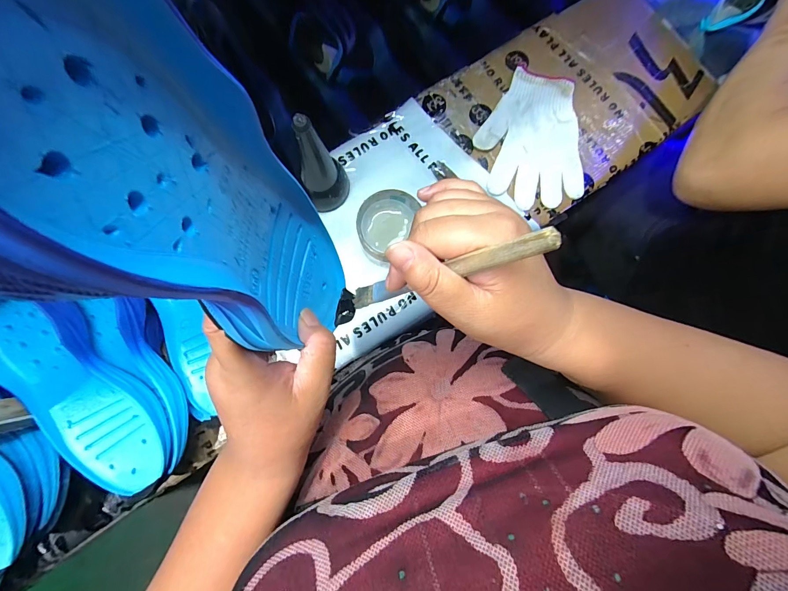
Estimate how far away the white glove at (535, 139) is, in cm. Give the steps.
Edge pixels: (522, 67), (523, 212)
Actual span across the line of sight ≈ 20.1 cm
Apparent span = √((523 − 522)² + (212 − 67)²) = 145 px
Focal length ≈ 340 px
Depth = focal length × actual span / apparent span = 340 × 20.1 / 145 = 47.1 cm
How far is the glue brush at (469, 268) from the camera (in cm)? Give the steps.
Edge pixels: (353, 302), (561, 235)
Actual span across the line of sight ≈ 13.0 cm
Apparent span = √((561 − 353)² + (302 − 235)²) = 219 px
Depth = focal length × actual span / apparent span = 340 × 13.0 / 219 = 20.2 cm
